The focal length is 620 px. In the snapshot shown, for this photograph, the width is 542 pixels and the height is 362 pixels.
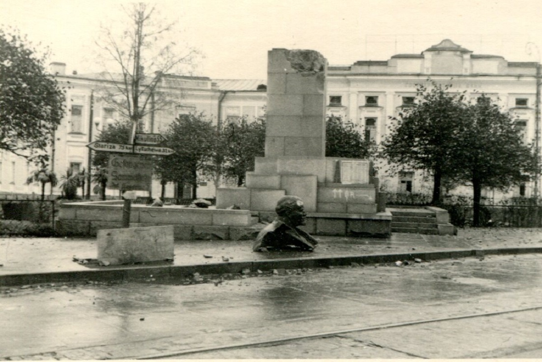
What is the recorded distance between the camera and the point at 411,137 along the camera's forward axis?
101 ft

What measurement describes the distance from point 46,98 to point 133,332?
64.2 ft

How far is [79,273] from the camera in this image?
29.9ft

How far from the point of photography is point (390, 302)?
795 cm

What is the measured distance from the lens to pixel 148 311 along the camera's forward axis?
7.08 metres

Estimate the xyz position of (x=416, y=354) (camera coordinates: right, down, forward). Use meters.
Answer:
(1.26, 1.49, 5.32)

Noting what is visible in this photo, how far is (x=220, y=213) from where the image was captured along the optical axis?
595 inches

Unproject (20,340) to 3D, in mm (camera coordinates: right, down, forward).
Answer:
(-2259, 1437, 5559)

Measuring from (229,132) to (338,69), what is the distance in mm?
13852

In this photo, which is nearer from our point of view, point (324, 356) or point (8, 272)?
point (324, 356)

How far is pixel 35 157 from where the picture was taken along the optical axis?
79.9 feet

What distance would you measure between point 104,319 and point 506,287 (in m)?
6.30

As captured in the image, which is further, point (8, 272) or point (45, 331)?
point (8, 272)

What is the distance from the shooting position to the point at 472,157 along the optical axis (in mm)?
28500

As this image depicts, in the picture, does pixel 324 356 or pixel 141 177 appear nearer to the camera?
pixel 324 356

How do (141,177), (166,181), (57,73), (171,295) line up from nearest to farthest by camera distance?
(171,295) < (141,177) < (57,73) < (166,181)

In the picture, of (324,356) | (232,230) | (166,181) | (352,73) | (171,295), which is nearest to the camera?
(324,356)

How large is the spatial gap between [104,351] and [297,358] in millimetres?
1645

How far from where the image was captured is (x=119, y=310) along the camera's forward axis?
7070mm

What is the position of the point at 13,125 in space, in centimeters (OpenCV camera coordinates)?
(-961, -206, 2303)

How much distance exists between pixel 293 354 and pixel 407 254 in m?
8.13

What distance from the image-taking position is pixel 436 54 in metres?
51.4

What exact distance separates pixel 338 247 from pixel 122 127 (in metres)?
35.1
